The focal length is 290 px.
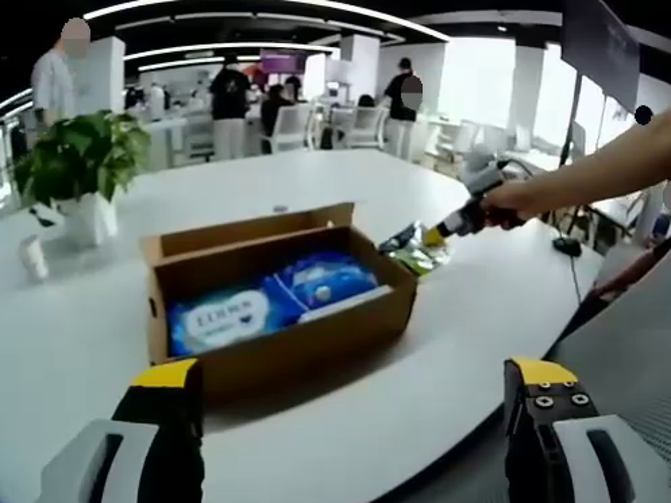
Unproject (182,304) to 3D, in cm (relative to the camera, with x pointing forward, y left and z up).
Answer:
(33.0, 19.9, -7.0)

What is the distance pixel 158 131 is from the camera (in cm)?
248.7

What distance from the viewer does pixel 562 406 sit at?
0.06 meters

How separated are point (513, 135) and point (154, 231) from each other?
4.37 m

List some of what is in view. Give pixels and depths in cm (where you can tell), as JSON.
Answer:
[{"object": "white round table", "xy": [35, 348]}, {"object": "potted plant", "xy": [83, 158]}, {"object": "open cardboard shoe box", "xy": [267, 339], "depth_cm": 23.8}, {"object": "small white cup", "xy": [35, 256]}]

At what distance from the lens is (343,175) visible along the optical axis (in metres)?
0.94

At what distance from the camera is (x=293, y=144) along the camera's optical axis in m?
2.80

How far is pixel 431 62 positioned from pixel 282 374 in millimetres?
6486

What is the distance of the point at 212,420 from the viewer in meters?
0.23

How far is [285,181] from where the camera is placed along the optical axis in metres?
0.86

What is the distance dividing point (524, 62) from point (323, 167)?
4.96m

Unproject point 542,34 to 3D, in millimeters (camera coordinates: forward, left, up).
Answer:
(2719, -3363, 3588)

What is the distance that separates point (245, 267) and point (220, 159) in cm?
281.7

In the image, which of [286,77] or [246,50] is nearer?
[286,77]

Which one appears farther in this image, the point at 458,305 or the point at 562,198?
the point at 458,305

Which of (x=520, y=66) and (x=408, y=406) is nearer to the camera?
(x=408, y=406)

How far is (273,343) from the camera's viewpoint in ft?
0.80

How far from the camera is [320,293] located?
332mm
